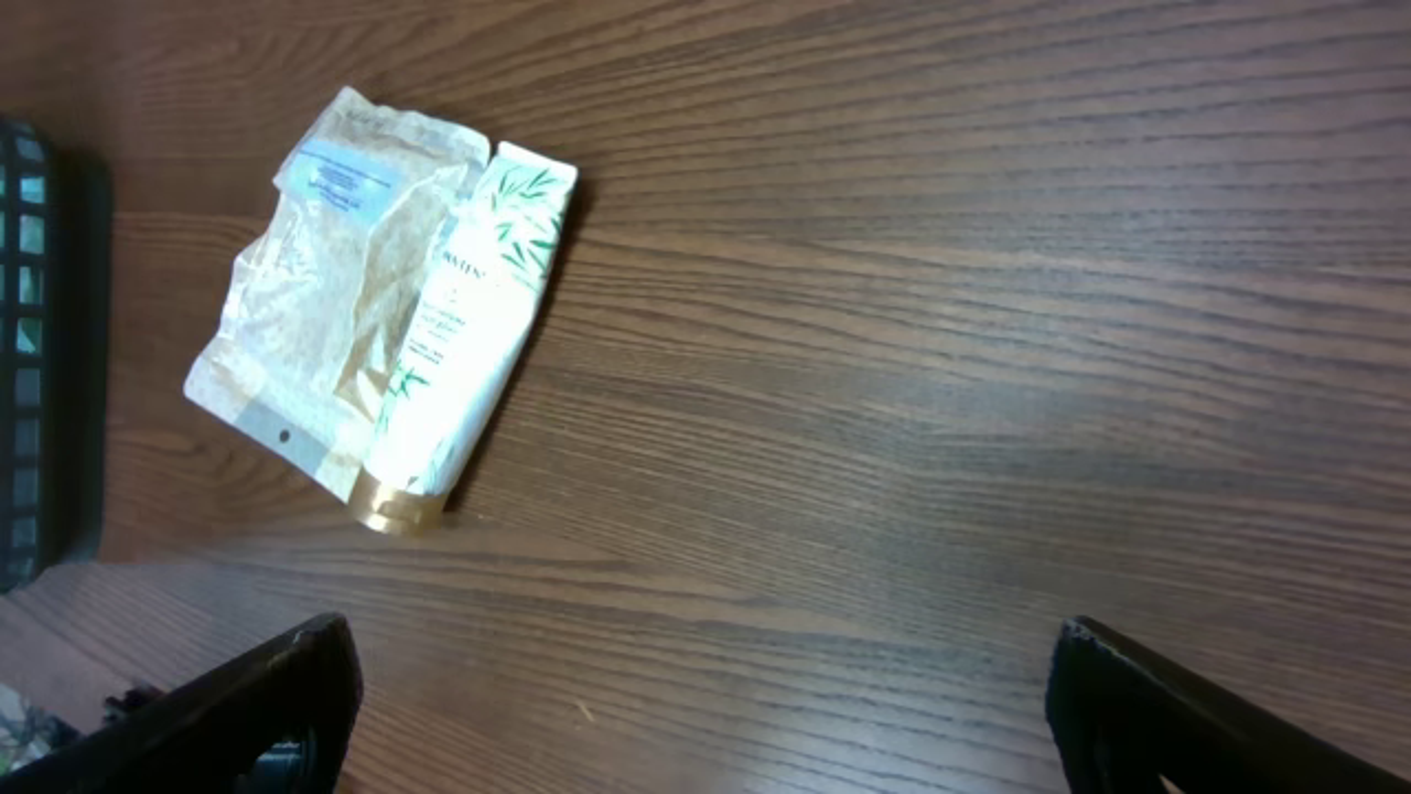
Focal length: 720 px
[request] What's the distance to the package near (292, 371) from the camera position? Reply in plain English.
[reply] The package near (292, 371) is at a depth of 42.3 cm.
[request] how long is the package near (292, 371) actually, not in the image
Reply in plain English.
[reply] The longest side of the package near (292, 371) is approximately 22.0 cm.
